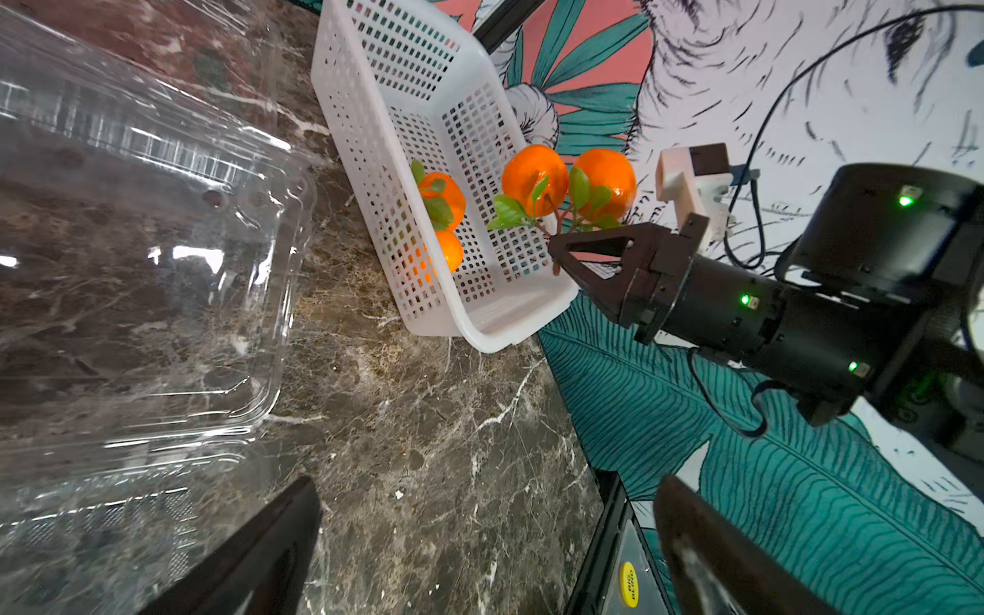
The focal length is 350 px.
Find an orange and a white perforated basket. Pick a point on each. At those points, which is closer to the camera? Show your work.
Orange: pixel (538, 163), depth ≈ 28.5 cm
White perforated basket: pixel (408, 86), depth ≈ 45.2 cm
Depths: 28.5 < 45.2
Answer: orange
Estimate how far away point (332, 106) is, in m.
0.33
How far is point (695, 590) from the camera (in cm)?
8.0
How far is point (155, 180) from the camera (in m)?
0.23
